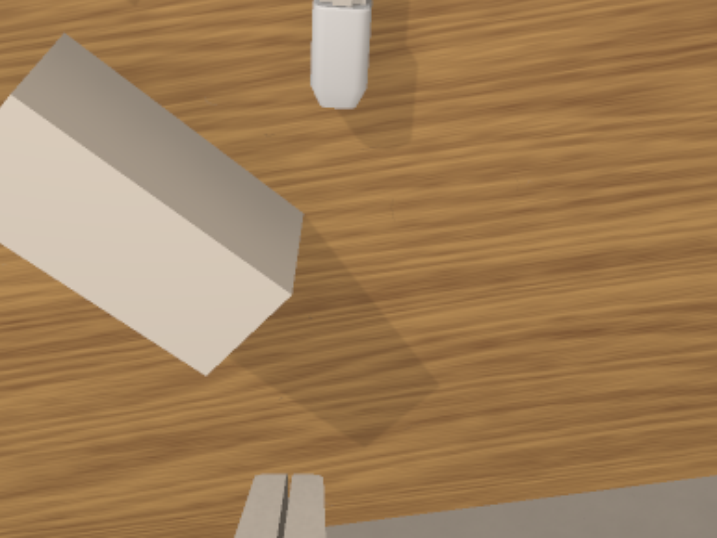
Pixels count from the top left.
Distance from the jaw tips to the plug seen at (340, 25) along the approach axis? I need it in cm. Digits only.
14.4
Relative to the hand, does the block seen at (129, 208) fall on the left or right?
left
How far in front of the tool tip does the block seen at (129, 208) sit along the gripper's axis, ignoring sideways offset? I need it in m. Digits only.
0.116
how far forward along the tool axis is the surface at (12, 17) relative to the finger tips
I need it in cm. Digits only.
15.7
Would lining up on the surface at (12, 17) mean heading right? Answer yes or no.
no
